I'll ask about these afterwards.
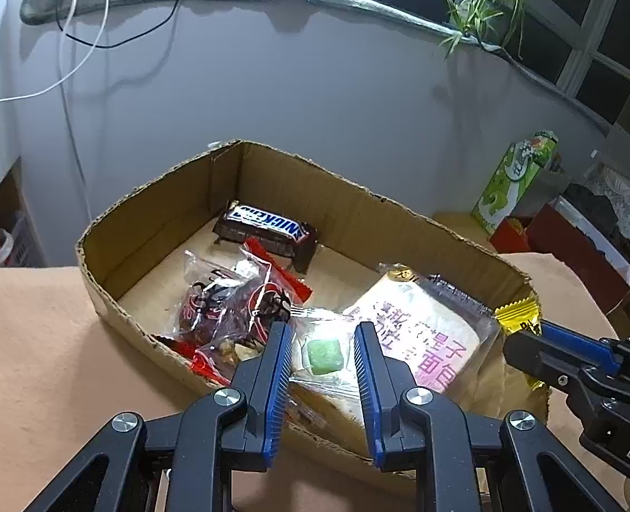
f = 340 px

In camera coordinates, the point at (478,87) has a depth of 60.1 cm.
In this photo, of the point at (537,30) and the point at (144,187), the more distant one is the point at (537,30).
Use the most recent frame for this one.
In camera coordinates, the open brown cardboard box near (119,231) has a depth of 17.6 cm.
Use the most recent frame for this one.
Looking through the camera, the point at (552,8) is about 106.0 cm away.
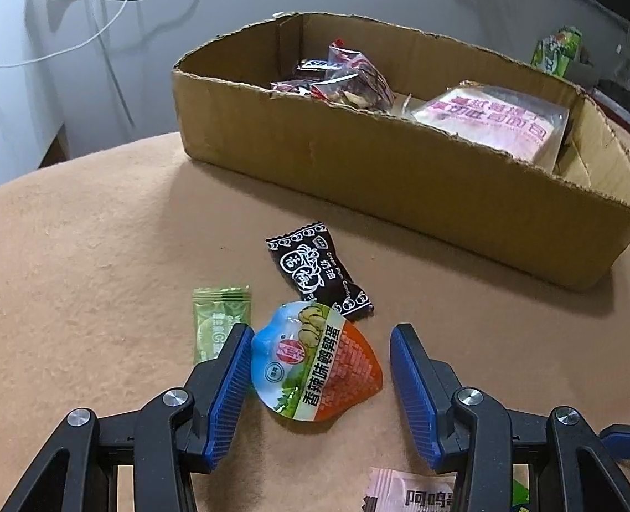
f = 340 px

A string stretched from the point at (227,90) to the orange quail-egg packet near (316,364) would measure 12.1 cm.
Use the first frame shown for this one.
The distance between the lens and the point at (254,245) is 17.1 cm.
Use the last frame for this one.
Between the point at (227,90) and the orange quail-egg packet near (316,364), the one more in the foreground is the orange quail-egg packet near (316,364).
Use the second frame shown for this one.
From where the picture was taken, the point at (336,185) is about 16.3 cm away.
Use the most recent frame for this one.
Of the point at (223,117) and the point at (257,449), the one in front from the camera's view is the point at (257,449).
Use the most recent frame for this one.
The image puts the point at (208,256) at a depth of 15.4 cm.
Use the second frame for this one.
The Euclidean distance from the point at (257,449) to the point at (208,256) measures 8.8 cm.
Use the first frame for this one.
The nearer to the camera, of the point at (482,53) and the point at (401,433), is the point at (401,433).
